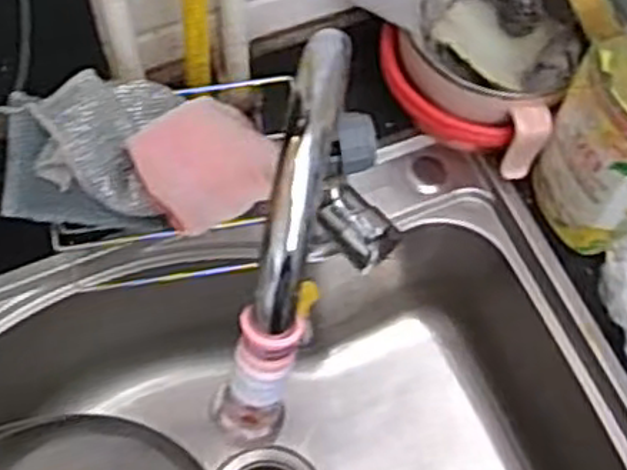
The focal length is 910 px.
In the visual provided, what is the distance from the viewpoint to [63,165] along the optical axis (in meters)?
0.58

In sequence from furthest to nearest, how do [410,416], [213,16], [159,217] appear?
1. [410,416]
2. [213,16]
3. [159,217]

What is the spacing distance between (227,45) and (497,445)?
43.1 cm

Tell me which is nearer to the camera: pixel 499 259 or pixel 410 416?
pixel 499 259

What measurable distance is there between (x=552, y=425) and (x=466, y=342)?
116mm

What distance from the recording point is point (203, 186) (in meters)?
0.60

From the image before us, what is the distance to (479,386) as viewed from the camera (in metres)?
0.86

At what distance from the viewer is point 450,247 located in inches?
32.02

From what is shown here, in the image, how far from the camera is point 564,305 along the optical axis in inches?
29.06

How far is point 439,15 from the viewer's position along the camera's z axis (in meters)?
0.71

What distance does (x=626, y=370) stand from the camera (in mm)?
714

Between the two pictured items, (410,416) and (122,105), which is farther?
(410,416)

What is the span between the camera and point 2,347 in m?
0.92

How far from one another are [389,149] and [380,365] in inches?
8.45

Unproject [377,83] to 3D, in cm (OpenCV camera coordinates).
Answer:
(5.7, -13.5, 80.0)

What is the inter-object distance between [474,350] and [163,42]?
1.360 feet

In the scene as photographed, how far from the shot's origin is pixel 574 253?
2.497 ft

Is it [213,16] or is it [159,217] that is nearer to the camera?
[159,217]

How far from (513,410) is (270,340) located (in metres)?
0.49

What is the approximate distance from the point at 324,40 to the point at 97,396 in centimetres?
58.1

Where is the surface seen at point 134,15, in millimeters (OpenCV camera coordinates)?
(-135, -167, 677)

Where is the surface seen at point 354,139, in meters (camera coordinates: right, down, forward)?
(0.029, -0.067, 0.625)

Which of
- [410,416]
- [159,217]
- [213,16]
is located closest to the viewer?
[159,217]
